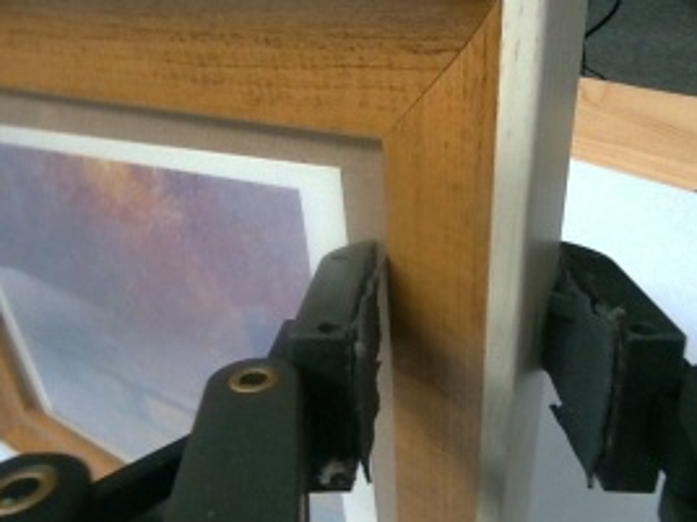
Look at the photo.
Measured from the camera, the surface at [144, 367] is 19.2 cm away.
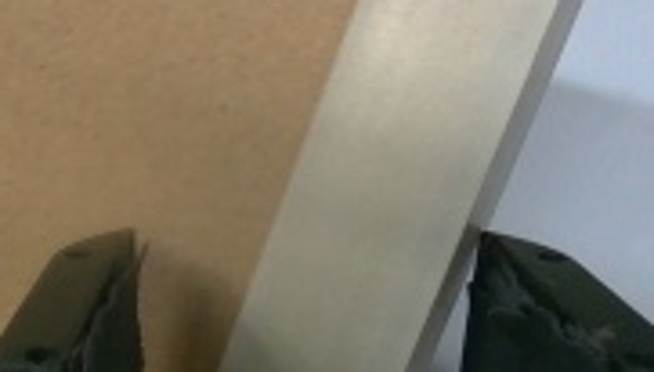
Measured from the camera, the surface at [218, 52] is 9.9 cm away.
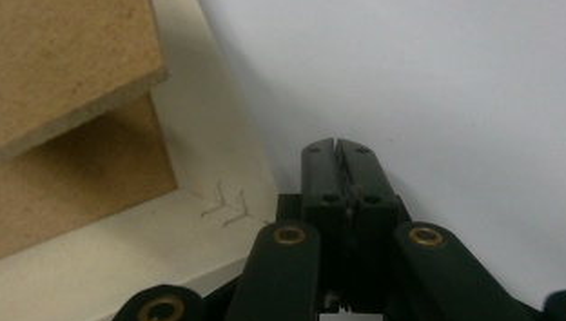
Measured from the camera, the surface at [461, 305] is 5.4 cm away.
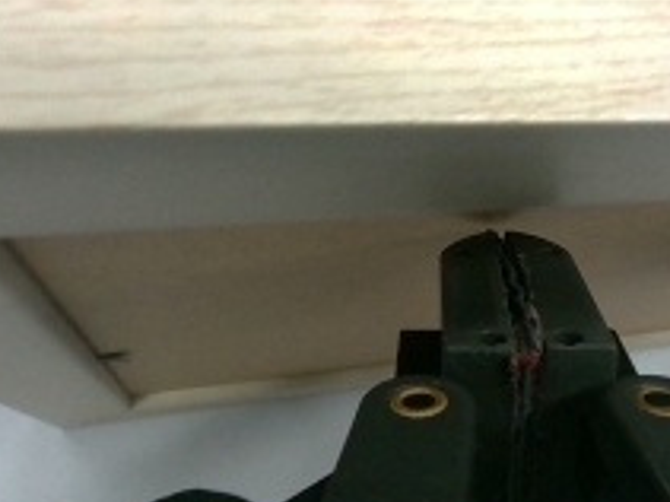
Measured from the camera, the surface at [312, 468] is 22.9 cm away.
